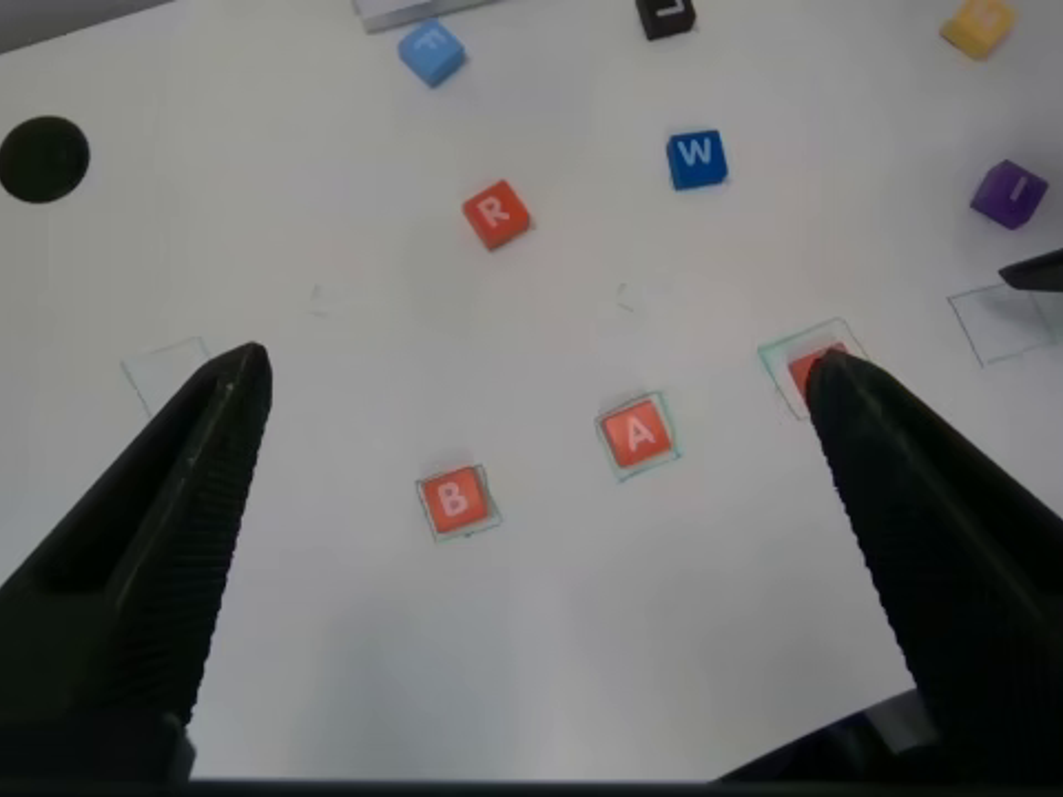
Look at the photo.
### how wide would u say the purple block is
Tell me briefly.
About 3.5 centimetres.

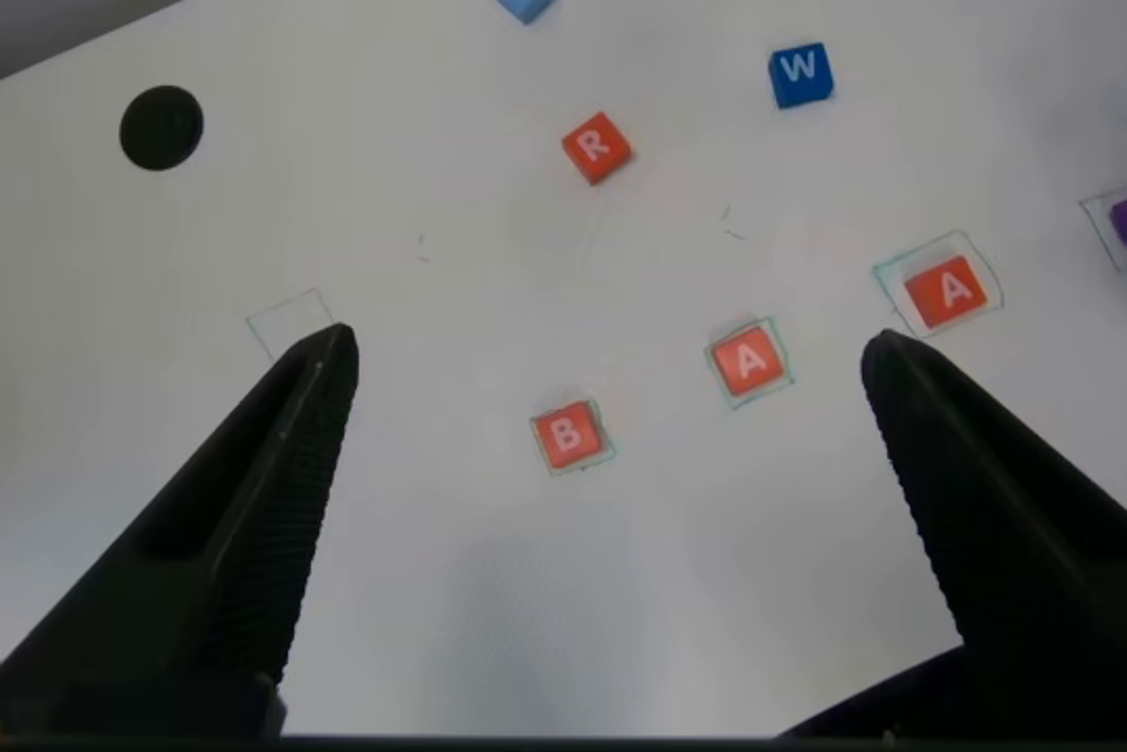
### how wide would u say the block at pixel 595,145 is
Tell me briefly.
About 3.1 centimetres.

